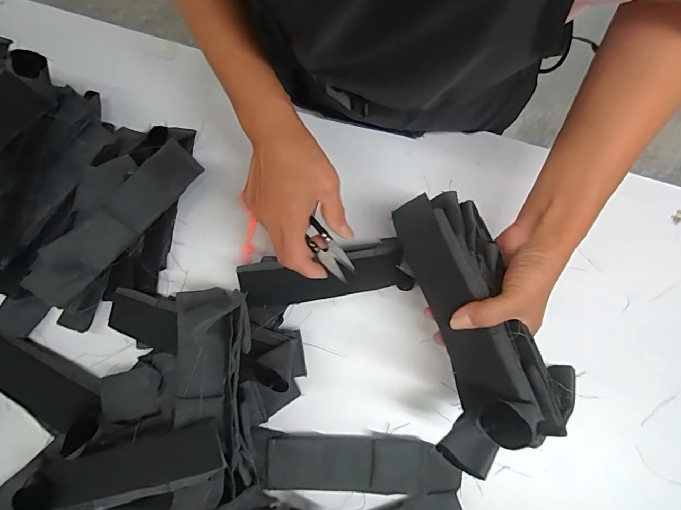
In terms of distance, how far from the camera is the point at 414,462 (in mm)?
389

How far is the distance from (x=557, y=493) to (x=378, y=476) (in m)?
0.174

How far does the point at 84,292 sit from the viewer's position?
0.403m

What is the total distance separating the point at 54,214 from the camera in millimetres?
425

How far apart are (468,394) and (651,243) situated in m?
0.301

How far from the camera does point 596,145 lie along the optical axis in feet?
0.968

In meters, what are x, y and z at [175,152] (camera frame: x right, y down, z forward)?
(-0.172, -0.108, 0.411)

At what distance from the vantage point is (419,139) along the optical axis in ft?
1.510

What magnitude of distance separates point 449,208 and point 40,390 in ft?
1.462

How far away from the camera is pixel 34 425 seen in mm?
416

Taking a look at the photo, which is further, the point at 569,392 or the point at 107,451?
the point at 107,451

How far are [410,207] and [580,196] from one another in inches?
5.20

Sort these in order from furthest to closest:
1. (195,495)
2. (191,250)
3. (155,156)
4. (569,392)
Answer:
(191,250)
(155,156)
(195,495)
(569,392)

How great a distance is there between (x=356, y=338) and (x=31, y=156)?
37.8cm

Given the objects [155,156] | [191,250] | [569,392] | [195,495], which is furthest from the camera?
[191,250]

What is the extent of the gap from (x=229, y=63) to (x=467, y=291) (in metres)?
0.260

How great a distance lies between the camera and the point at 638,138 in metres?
0.285

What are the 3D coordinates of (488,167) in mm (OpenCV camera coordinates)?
(173, -104, 461)

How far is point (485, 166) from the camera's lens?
461mm

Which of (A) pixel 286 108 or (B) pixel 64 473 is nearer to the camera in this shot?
(A) pixel 286 108

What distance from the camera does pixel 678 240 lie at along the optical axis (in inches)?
17.36

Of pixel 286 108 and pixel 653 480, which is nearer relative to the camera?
pixel 286 108

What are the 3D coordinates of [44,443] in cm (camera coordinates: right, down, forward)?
(-30.2, 19.1, 41.8)
